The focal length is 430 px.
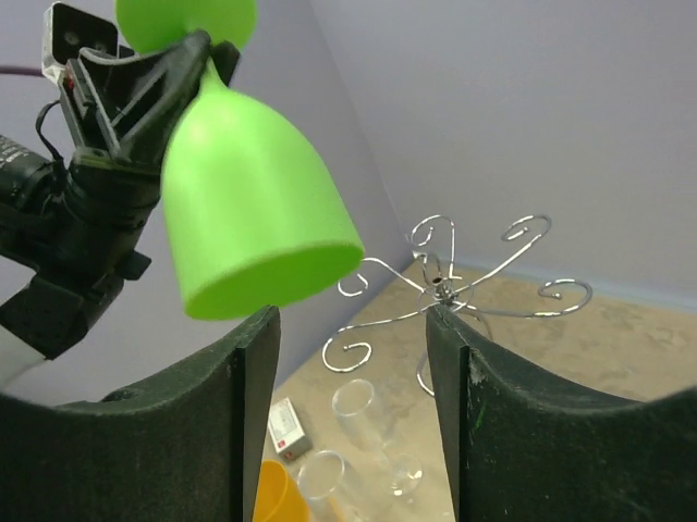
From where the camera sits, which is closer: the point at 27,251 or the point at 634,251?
the point at 27,251

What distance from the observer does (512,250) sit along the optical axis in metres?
0.894

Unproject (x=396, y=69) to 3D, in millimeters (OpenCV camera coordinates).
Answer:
(79, -380, 816)

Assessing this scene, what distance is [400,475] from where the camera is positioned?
2.070 feet

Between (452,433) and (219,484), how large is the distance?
0.058 metres

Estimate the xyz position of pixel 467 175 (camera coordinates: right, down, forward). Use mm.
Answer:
(224, -182, 855)

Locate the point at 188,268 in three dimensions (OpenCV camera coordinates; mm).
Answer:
(-67, 1, 170)

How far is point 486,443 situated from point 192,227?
13.9 cm

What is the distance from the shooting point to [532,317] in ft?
2.559

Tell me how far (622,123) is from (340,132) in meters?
0.562

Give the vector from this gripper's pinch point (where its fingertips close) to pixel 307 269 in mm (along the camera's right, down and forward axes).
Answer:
(-20, -15, 38)

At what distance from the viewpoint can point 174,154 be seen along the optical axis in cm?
19.2

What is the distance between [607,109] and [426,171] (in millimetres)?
394

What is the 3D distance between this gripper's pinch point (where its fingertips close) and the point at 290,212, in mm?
51

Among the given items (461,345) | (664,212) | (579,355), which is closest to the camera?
(461,345)

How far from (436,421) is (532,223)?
16.16 inches

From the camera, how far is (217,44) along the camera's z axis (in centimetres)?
24.1

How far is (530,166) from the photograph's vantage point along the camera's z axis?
73.8 centimetres

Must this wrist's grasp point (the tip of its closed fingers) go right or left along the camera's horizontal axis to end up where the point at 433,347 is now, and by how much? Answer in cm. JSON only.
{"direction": "right", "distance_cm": 2.6}

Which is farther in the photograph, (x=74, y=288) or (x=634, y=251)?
(x=634, y=251)

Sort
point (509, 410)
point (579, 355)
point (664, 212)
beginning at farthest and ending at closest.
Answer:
point (579, 355) > point (664, 212) > point (509, 410)

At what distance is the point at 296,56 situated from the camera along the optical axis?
87.2cm

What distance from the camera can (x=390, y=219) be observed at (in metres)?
1.093

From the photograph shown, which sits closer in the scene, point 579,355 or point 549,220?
point 579,355

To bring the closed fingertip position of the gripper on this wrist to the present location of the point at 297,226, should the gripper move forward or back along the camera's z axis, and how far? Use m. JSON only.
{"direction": "forward", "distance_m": 0.021}

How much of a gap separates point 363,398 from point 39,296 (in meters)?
0.384

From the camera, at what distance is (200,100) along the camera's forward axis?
211 millimetres
